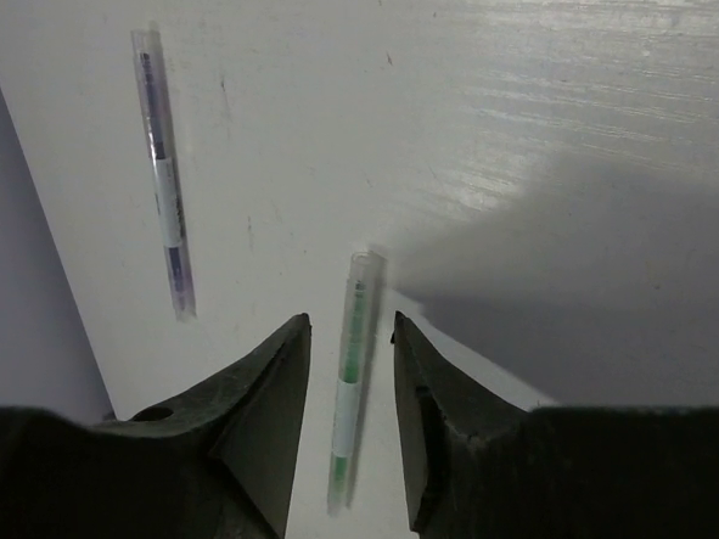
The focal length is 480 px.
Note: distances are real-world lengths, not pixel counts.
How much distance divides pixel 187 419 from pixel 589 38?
0.102 metres

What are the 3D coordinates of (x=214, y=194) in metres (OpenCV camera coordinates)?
(-0.065, -0.034, 0.215)

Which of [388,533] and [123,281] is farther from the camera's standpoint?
[123,281]

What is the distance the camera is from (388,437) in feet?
0.646

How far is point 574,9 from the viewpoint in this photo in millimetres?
94

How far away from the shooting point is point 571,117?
102mm

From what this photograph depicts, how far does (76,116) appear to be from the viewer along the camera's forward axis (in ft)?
0.952

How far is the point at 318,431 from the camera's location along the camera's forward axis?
236 mm

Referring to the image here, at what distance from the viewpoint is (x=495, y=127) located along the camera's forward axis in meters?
0.115

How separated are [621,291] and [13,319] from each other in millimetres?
539

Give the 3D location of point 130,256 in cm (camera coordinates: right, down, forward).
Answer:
(-15.2, -0.9, 31.9)

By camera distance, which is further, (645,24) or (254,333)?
(254,333)

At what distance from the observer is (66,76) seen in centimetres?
27.6

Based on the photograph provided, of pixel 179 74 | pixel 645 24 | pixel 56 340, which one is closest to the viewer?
pixel 645 24

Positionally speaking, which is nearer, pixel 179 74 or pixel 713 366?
pixel 713 366

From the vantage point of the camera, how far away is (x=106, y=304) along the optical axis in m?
0.405

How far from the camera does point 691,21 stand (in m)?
0.083

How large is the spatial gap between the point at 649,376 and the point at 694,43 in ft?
0.239

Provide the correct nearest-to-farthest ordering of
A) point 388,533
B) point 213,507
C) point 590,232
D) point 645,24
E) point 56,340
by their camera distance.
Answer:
point 213,507 → point 645,24 → point 590,232 → point 388,533 → point 56,340

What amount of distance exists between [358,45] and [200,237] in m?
0.143

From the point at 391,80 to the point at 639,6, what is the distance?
0.061 metres

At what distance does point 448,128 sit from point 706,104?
0.183 ft

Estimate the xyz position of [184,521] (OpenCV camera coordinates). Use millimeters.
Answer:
(-22, 32, 61)
